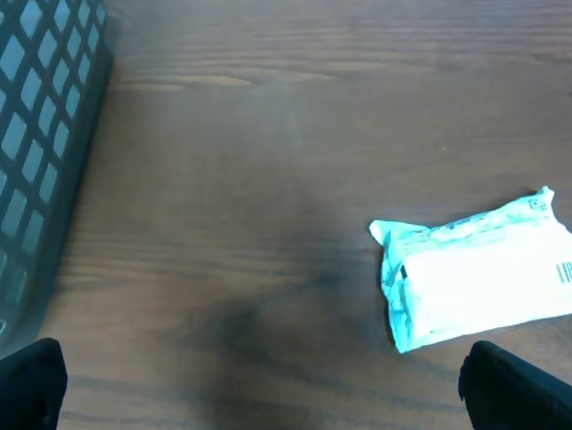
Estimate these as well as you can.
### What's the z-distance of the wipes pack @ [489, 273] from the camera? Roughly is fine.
Roughly 25cm from the viewpoint.

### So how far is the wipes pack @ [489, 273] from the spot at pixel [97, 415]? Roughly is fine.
roughly 24cm

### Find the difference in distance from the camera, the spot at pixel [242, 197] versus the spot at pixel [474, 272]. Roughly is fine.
The spot at pixel [242, 197] sits 6cm further back.

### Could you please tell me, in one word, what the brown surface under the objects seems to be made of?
Wood

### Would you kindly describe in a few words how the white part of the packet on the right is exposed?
Very bright, nearly washed out

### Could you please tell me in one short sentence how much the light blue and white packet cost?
I'm afraid I can't tell its price from the photo.

